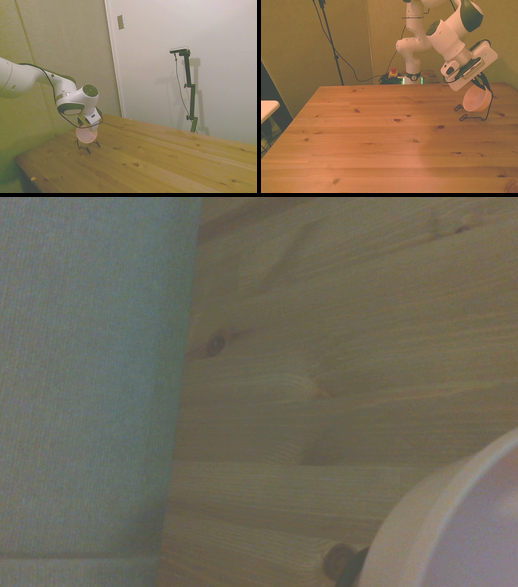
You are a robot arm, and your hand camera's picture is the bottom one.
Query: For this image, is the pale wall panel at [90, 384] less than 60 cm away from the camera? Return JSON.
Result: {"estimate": true}
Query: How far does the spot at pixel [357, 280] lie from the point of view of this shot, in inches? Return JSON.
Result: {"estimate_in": 13.5}
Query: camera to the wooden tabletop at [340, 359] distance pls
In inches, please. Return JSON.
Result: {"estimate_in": 13.4}
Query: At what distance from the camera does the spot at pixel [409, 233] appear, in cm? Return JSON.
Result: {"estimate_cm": 32.0}
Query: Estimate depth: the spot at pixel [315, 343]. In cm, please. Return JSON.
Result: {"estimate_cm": 35.8}
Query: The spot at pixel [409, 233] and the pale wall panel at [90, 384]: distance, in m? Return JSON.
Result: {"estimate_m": 0.326}
